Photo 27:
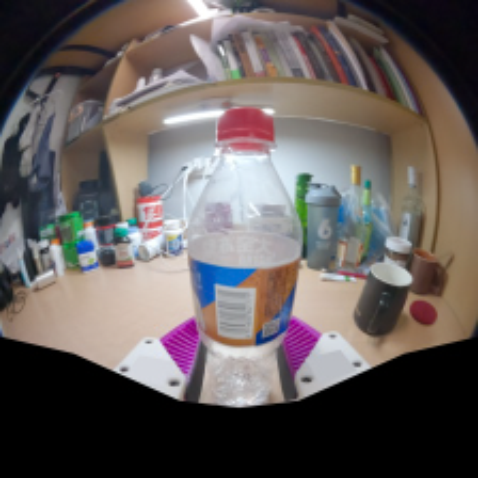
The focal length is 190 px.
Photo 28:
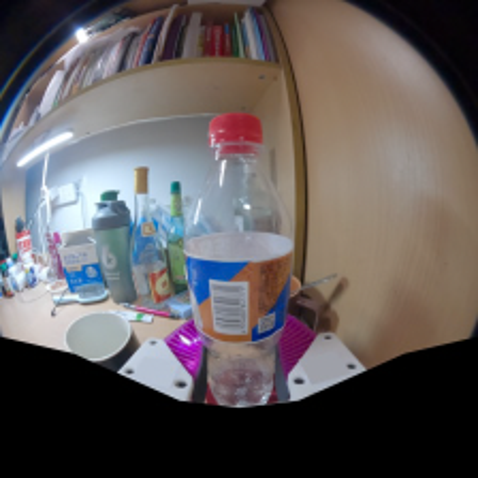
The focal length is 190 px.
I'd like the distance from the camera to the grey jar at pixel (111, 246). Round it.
Approximately 31cm.
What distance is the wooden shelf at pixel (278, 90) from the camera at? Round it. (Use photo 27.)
Approximately 34cm.
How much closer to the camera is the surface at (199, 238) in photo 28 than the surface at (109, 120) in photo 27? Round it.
30cm.
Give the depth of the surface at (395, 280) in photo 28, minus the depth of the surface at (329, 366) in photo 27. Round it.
6cm.
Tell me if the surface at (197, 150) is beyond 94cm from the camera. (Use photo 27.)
No.
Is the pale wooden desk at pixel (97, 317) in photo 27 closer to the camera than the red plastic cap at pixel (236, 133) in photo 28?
No.
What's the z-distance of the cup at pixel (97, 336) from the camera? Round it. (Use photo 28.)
Approximately 15cm.
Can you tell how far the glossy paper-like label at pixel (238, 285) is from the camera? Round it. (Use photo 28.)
Approximately 7cm.
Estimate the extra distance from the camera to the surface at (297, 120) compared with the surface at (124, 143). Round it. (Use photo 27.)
Approximately 10cm.
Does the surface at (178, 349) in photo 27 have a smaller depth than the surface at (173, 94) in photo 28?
Yes.
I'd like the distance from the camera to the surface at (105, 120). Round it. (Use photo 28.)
Approximately 34cm.
